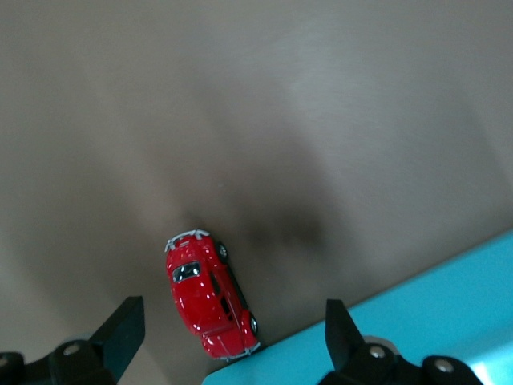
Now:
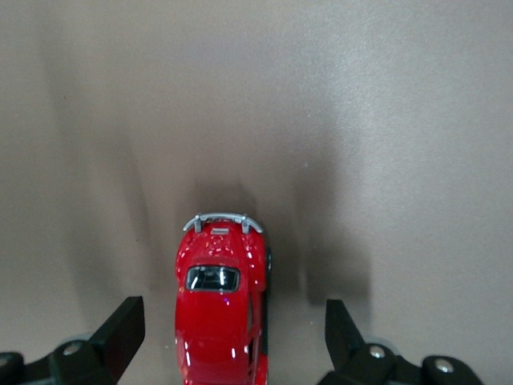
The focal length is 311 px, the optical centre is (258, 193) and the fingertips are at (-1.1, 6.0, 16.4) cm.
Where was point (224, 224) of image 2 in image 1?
[185, 239]
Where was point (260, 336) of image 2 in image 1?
[229, 294]
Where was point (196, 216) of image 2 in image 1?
[169, 240]
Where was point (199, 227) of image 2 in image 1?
[173, 246]
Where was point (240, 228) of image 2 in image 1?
[195, 238]
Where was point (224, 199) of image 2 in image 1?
[182, 223]
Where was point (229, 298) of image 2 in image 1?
[199, 279]
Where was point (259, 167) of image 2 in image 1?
[194, 197]
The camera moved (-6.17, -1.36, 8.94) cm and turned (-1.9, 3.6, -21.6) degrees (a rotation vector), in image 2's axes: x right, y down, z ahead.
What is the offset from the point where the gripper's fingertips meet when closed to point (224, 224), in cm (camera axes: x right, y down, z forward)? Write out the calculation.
Same point in image 1: (185, 239)
Lens distortion: small
With the camera's turn undone = (185, 239) rotated by (1.9, -3.6, 21.6) degrees = (155, 195)
Shift in x = 155 − 224 = -69 px
Pixels from centre = 155 − 258 = -103 px
Depth = (focal length × move right − pixels from centre × move ahead) / shift = (311 × (-6.17) − (-103) × 8.94) / (-69) = (-1918.87 − (-920.82)) / (-69) = -998.05 / (-69) = 14.5 cm
Right of the camera = (x − centre x) × depth / focal length = (224 − 258) × 14.5 / 311 = -1.6 cm
Down from the camera = (y − centre y) × depth / focal length = (224 − 193) × 14.5 / 311 = 1.4 cm
Offset = (right, down, depth) − fingertips = (-1.6, 1.4, 14.5) − (-1.1, 6.0, 16.4) = (-0.5, -4.6, -1.9) cm
Would closing now pinch that exact spot? no
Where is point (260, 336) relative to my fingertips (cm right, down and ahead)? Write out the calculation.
Same point in image 1: (229, 294)
Lens distortion: small
With the camera's turn undone = (229, 294) rotated by (1.9, -3.6, 21.6) degrees = (177, 263)
Shift in x = 177 − 260 = -83 px
Pixels from centre = 177 − 258 = -81 px
Depth = (focal length × move right − pixels from centre × move ahead) / shift = (311 × (-6.17) − (-81) × 8.94) / (-83) = (-1918.87 − (-724.14)) / (-83) = -1194.73 / (-83) = 14.4 cm
Right of the camera = (x − centre x) × depth / focal length = (260 − 258) × 14.4 / 311 = 0.1 cm
Down from the camera = (y − centre y) × depth / focal length = (336 − 193) × 14.4 / 311 = 6.6 cm
Offset = (right, down, depth) − fingertips = (0.1, 6.6, 14.4) − (-1.1, 6.0, 16.4) = (1.2, 0.6, -2.0) cm
Would closing now pinch that exact spot? yes
